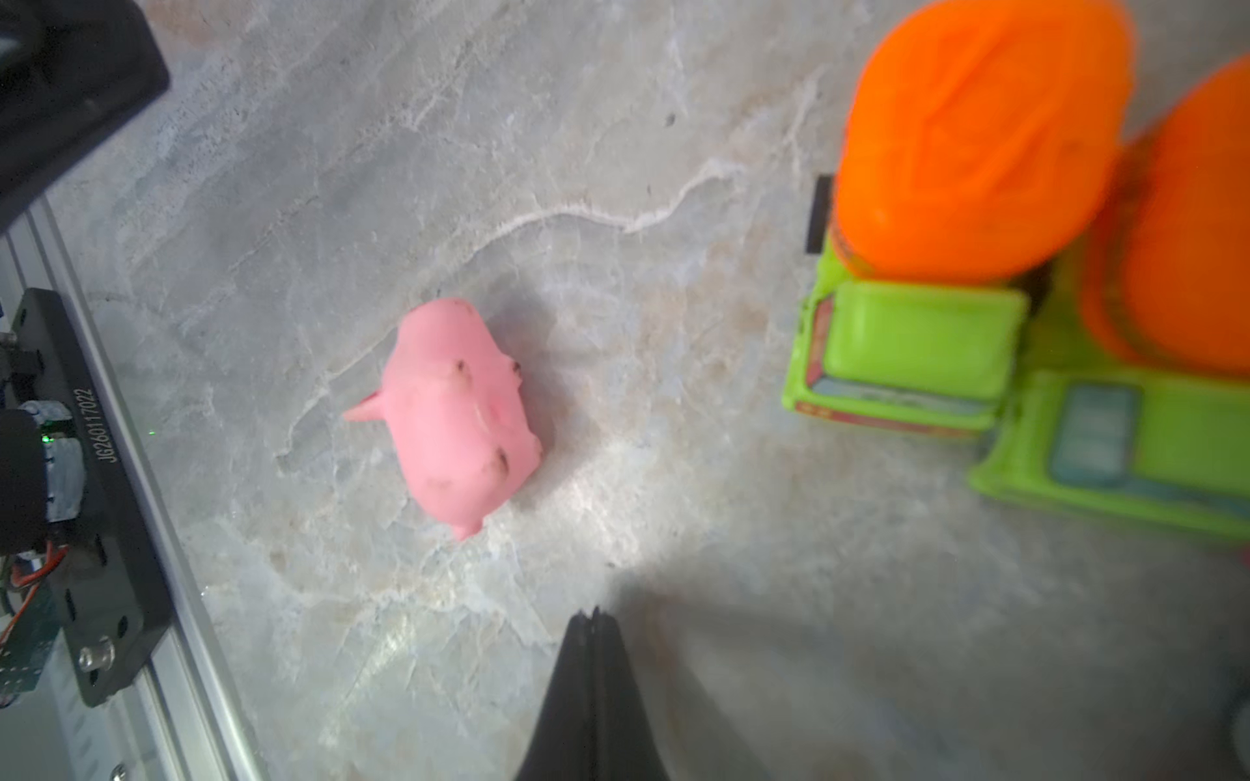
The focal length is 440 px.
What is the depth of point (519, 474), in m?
0.096
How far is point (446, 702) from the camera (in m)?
0.121
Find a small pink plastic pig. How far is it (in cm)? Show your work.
Location: (444, 399)
Edge pixels: (395, 347), (517, 489)
Size in the image = √((517 − 395)² + (489 − 347)²) = 187 px
Actual size ≈ 4.0 cm
Depth = focal length × actual size / size in the image = 440 × 4.0 / 187 = 9.4 cm
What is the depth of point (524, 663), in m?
0.111
